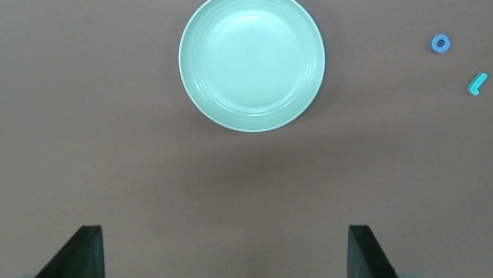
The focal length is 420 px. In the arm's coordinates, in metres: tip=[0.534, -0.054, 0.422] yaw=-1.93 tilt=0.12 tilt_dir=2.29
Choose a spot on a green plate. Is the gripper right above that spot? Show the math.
Green plate: pixel (252, 59)
Going straight down, the gripper lands at: (262, 63)
Error right in the picture: about -0.015 m
Error up in the picture: about 0.005 m
Picture right, in the arm's axes = (cos(yaw), sin(yaw)) = (cos(-1.93), sin(-1.93)) = (-0.352, -0.936)
Picture up, in the arm's axes = (-sin(yaw), cos(yaw)) = (0.936, -0.352)
Move = error right * picture right + error up * picture up = -0.015 * (-0.352, -0.936) + 0.005 * (0.936, -0.352) = (0.010, 0.012) m
Goal = tip + move = (0.534, -0.054) + (0.010, 0.012) = (0.544, -0.042) m
Distance to move = sqrt(0.010^2 + 0.012^2) = 0.016 m
Lined up (within 0.02 m)? 0.016 < 0.02, so yes
